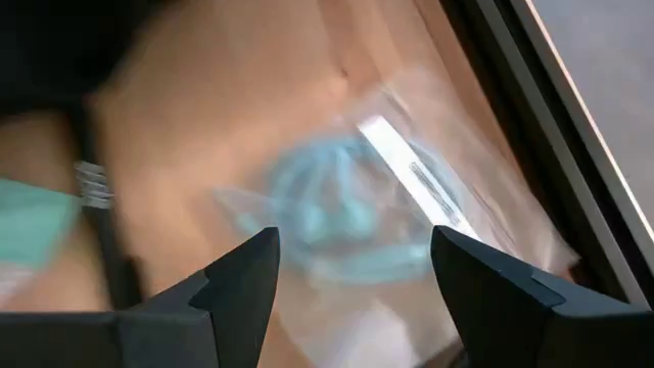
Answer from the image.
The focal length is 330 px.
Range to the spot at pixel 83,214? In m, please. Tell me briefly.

That's 0.130 m.

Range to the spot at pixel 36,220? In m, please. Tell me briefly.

That's 0.129 m.

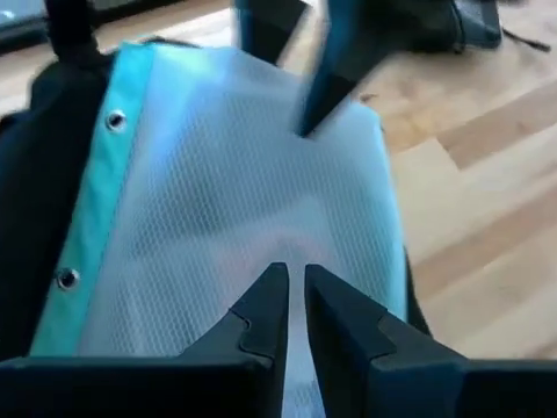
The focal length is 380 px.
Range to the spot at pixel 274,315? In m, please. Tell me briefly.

That's 0.071 m.

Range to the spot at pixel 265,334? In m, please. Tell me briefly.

That's 0.063 m.

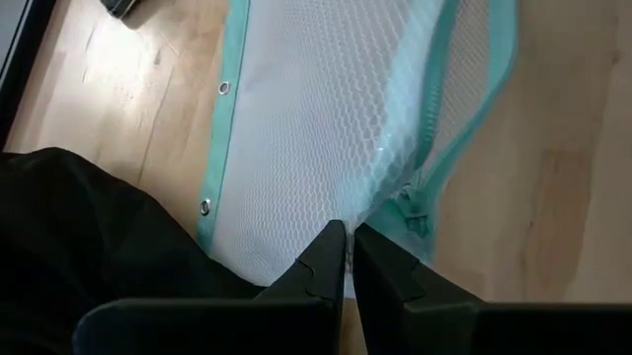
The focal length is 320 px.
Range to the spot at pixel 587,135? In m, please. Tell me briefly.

That's 0.199 m.

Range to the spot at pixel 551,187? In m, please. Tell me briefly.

That's 0.200 m.

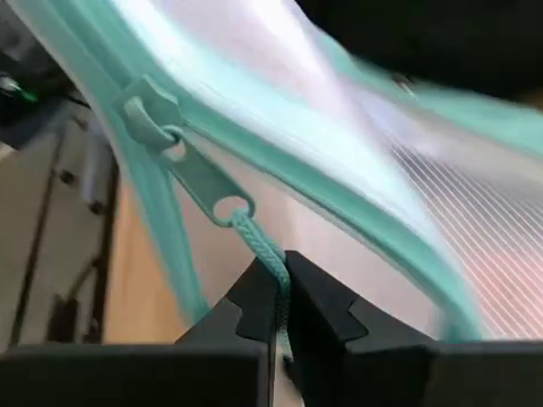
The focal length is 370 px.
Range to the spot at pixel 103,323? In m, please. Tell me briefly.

That's 0.297 m.

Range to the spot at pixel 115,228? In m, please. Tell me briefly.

That's 0.344 m.

